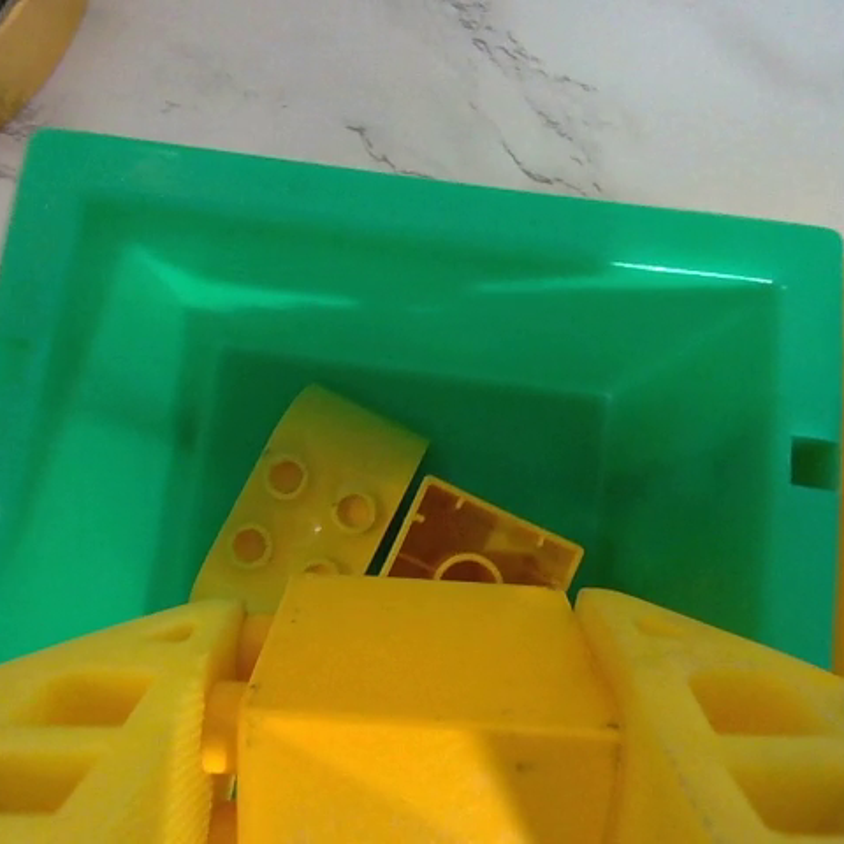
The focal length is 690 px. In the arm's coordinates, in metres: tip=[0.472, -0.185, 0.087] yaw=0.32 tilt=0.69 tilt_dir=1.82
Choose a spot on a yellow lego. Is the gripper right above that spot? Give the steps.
Yellow lego: pixel (322, 493)
Going straight down, the gripper lands at: (407, 633)
Error right in the picture ≈ -0.016 m
Error up in the picture ≈ 0.023 m
Picture right, in the arm's axes = (cos(yaw), sin(yaw)) = (cos(0.32), sin(0.32)) = (0.949, 0.315)
Picture up, in the arm's axes = (-sin(yaw), cos(yaw)) = (-0.315, 0.949)
Move = error right * picture right + error up * picture up = -0.016 * (0.949, 0.315) + 0.023 * (-0.315, 0.949) = (-0.022, 0.017) m
Goal = tip + move = (0.472, -0.185) + (-0.022, 0.017) = (0.450, -0.168) m
Length of the move = sqrt((-0.022)^2 + 0.017^2) = 0.028 m
Lined up (within 0.02 m)? 0.028 >= 0.02, so no
